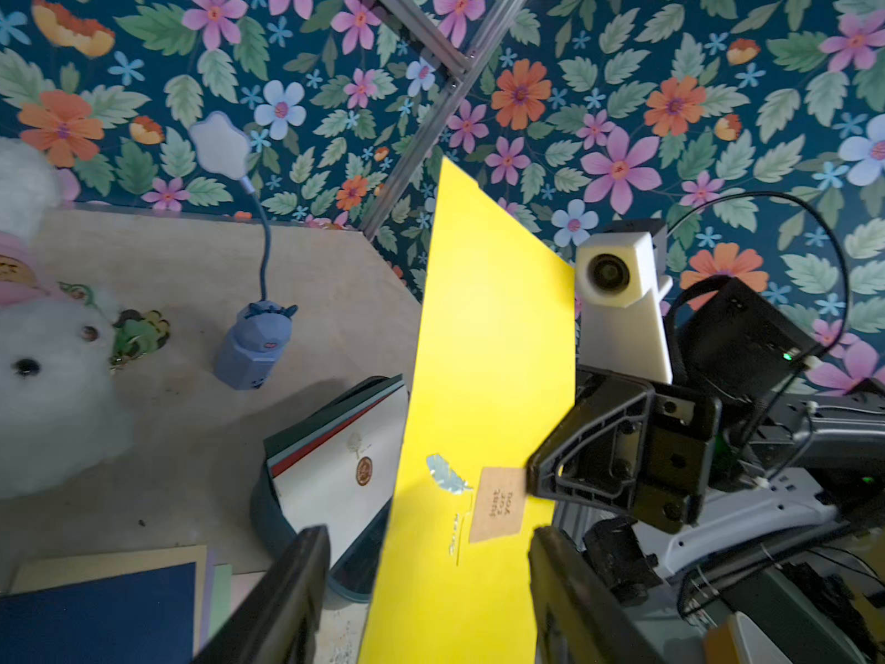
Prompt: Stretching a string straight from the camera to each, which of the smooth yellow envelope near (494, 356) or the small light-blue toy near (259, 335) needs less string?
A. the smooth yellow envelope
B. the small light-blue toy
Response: A.

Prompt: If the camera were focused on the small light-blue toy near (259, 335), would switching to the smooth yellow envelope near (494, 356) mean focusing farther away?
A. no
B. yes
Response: A.

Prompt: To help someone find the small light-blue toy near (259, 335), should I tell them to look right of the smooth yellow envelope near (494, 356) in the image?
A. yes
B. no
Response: B.

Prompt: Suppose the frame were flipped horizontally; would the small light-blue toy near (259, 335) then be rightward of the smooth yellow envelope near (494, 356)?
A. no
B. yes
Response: B.

